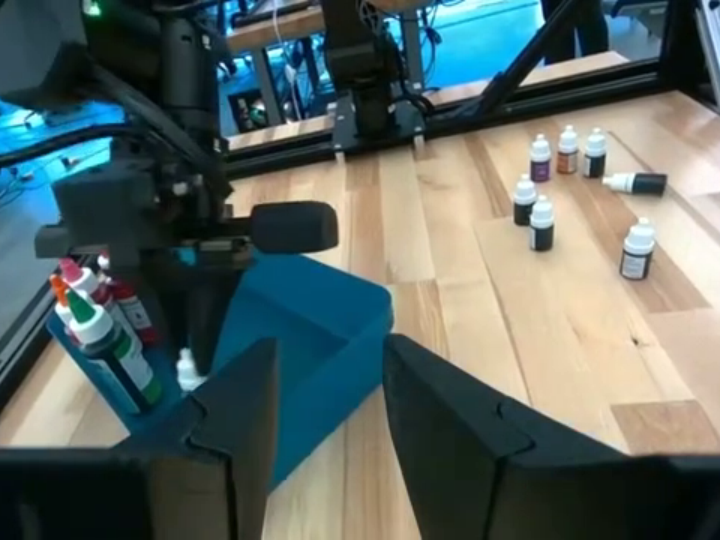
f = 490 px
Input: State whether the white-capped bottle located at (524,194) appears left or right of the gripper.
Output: It's right for the white-capped bottle located at (524,194).
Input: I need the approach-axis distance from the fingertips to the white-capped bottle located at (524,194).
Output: Close to 34.3 cm.
